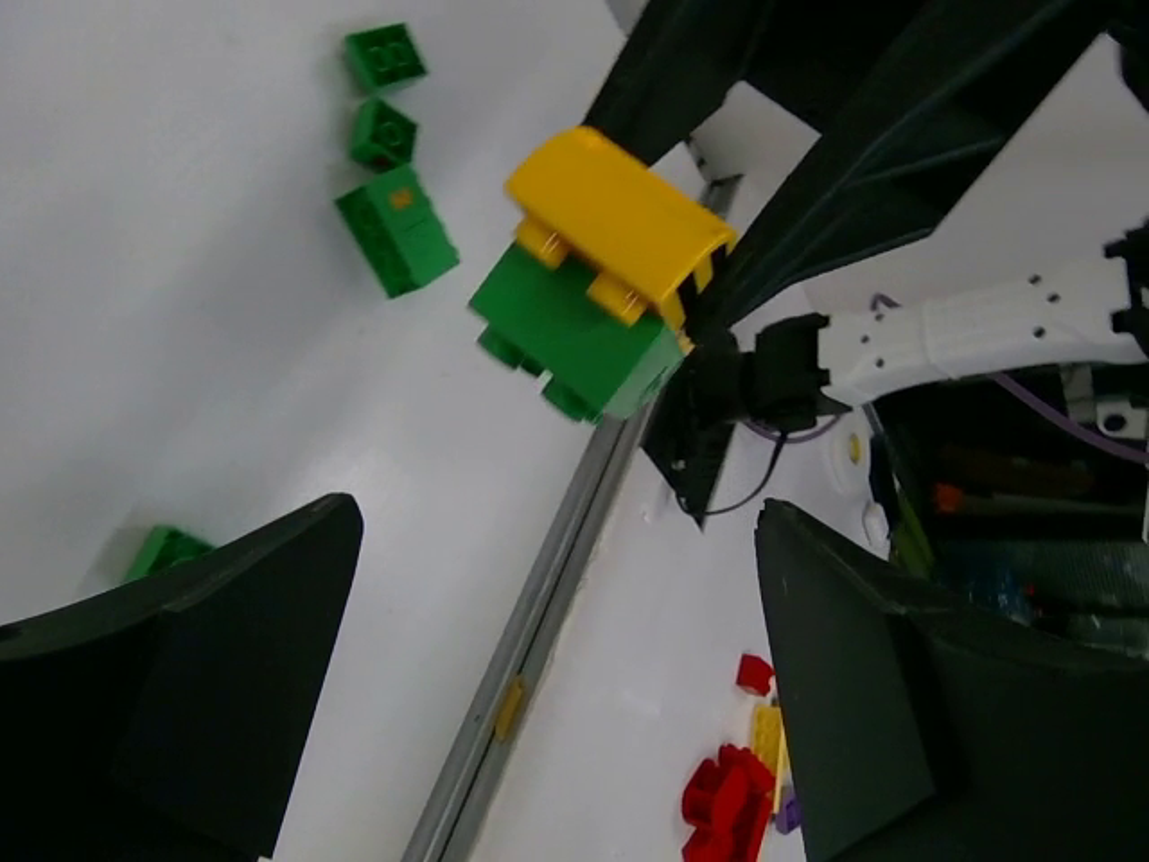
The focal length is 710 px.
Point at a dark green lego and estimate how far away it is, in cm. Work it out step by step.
Position in the image: (397, 228)
Edge pixels: (372, 182), (427, 283)
Apparent span = √((427 − 372)² + (283 − 182)²) = 115 px
Real span ≈ 6.1 cm
Depth = focal length × real span / apparent span = 710 × 6.1 / 115 = 37.7 cm
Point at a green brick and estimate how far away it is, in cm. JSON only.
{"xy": [385, 58], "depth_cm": 40.6}
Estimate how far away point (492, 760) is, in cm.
45.1
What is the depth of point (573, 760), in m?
0.50
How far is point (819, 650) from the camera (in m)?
0.10
